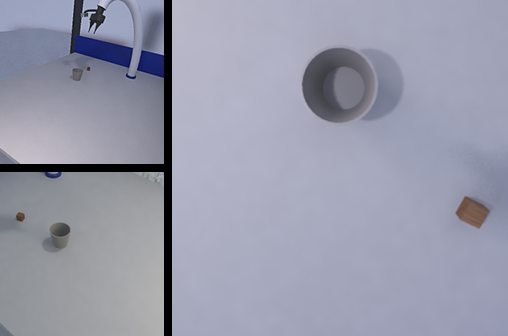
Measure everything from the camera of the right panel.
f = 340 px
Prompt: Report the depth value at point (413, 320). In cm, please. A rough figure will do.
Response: That's 50 cm.

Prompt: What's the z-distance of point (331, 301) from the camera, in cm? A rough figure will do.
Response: The depth is 50 cm.

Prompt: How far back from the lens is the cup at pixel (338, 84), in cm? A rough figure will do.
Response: I'd say 44 cm.

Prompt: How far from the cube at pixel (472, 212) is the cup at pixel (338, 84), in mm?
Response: approx 236 mm

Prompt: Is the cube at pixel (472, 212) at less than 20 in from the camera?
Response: Yep

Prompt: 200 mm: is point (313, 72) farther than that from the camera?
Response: Yep

